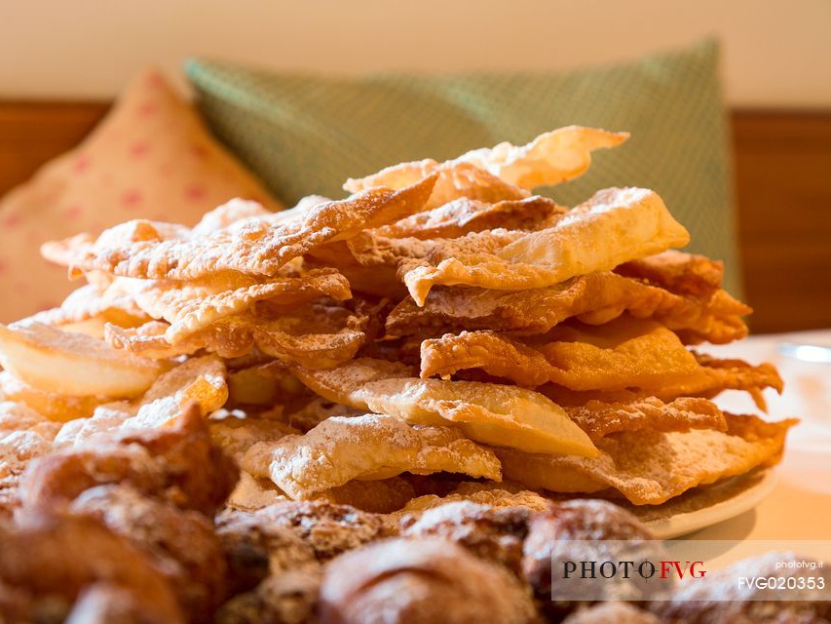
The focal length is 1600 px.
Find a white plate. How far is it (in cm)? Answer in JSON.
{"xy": [650, 515], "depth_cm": 55.1}
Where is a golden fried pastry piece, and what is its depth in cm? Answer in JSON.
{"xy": [573, 303], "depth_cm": 55.8}
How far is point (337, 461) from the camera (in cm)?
53.5
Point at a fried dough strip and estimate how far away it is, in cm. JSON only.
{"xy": [258, 238], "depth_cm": 57.1}
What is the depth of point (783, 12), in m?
1.627
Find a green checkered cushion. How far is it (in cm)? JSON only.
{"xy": [487, 116], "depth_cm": 131.7}
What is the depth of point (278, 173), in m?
1.252
